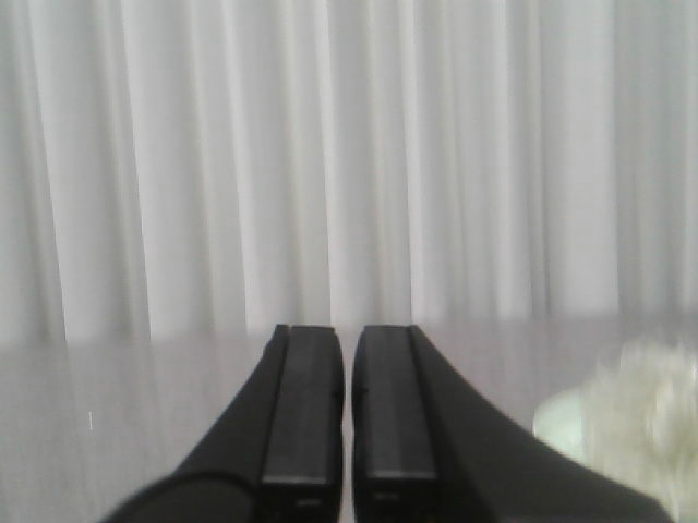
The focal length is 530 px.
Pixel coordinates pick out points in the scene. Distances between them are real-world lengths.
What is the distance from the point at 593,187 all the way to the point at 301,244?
0.445 metres

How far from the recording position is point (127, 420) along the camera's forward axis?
21.37 inches

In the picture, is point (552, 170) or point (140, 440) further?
point (552, 170)

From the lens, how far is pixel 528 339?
0.710 m

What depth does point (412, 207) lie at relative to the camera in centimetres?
80.6

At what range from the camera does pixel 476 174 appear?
810 millimetres

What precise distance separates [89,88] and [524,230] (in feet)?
2.250

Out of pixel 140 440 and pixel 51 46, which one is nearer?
pixel 140 440

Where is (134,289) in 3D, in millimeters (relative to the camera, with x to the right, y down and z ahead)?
(-350, 84, 874)

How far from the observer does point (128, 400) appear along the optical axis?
0.598m

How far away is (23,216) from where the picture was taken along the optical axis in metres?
0.834

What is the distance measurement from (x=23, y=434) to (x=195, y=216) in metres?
0.395

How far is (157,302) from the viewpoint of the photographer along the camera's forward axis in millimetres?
846

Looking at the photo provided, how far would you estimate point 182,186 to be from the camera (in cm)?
83.1

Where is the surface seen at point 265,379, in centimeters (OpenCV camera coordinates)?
(-1.5, 2.5, 9.2)

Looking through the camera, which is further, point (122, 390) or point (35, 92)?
point (35, 92)

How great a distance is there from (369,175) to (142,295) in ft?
1.358

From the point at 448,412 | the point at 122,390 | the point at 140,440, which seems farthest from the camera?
the point at 122,390

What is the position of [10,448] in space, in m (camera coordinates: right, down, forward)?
(-0.315, 0.196, 0.498)

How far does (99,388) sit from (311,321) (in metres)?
0.320

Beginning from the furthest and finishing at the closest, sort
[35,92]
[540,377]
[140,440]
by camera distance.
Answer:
1. [35,92]
2. [540,377]
3. [140,440]

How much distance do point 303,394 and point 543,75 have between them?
80.9 centimetres

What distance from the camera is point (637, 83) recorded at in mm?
788
